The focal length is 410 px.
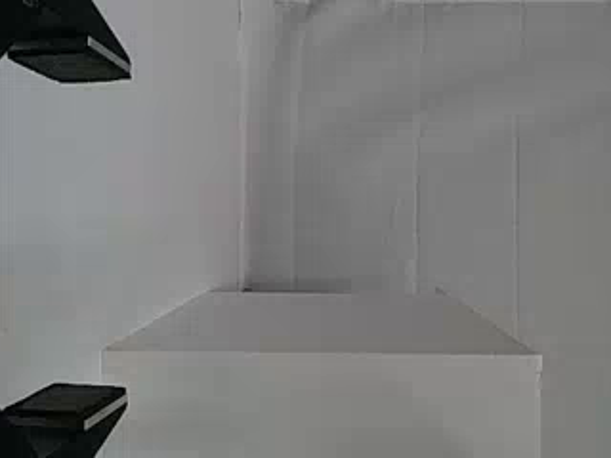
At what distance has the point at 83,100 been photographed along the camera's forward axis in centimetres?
38.3

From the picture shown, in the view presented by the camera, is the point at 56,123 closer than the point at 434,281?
Yes

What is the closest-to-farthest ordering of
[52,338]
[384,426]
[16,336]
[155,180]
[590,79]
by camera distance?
[16,336], [52,338], [384,426], [155,180], [590,79]

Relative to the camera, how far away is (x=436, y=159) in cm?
94.3

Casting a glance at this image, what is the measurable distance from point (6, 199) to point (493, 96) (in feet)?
3.12

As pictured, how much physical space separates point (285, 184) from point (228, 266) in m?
0.25

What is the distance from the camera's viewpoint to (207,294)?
0.67 metres

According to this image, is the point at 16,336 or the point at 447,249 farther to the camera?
the point at 447,249

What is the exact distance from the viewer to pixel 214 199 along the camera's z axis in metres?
0.76

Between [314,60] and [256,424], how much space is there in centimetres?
81.8

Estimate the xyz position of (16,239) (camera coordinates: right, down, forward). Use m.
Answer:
(-0.204, 0.007, 0.300)

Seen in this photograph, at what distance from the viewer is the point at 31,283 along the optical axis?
0.31 m

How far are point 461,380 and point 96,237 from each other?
14.26 inches

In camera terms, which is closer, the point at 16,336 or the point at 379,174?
the point at 16,336

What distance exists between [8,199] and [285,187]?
0.69m

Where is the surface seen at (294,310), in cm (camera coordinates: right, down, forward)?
(-1.3, 10.9, 55.4)

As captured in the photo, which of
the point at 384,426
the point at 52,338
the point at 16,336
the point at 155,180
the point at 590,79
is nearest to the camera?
the point at 16,336

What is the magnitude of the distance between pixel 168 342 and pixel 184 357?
0.125ft

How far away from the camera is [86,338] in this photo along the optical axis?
375 mm

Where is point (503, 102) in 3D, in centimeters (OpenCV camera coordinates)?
(46.0, -29.5, 93.2)

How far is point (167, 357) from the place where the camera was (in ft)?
1.27

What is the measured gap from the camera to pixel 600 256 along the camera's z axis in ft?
3.01

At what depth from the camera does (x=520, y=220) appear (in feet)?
3.05
